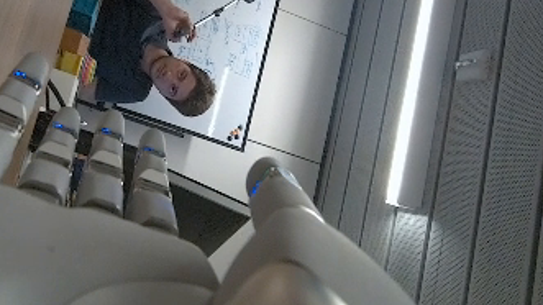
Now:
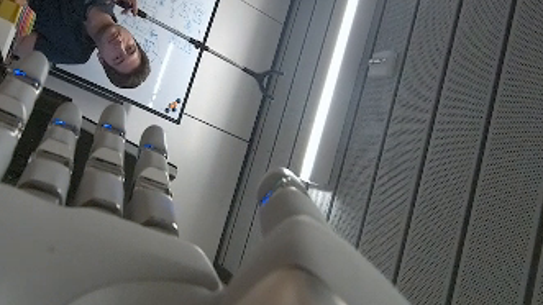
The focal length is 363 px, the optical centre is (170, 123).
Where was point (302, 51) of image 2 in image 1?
[372, 61]
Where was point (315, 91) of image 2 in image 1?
[393, 102]
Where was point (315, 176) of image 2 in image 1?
[404, 197]
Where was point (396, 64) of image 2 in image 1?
[491, 64]
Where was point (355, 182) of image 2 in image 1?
[456, 203]
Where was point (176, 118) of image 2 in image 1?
[240, 146]
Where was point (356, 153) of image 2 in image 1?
[453, 169]
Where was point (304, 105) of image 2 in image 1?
[381, 119]
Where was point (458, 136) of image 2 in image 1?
out of view
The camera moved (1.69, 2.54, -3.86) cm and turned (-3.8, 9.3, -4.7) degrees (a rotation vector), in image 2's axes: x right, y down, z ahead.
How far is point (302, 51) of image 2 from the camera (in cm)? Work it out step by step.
Same point in image 1: (372, 61)
Lens distortion: small, but non-square pixels can throw off triangulation
Depth by eye ≈ 246.2 cm
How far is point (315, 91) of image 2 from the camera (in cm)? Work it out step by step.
Same point in image 1: (393, 102)
Lens distortion: small
With the camera's turn undone = (393, 102) rotated by (3.8, -9.3, 4.7) degrees = (321, 95)
Shift in x = 321 - 315 = 6 px, too small to triangulate
Depth by eye ≈ 220.3 cm
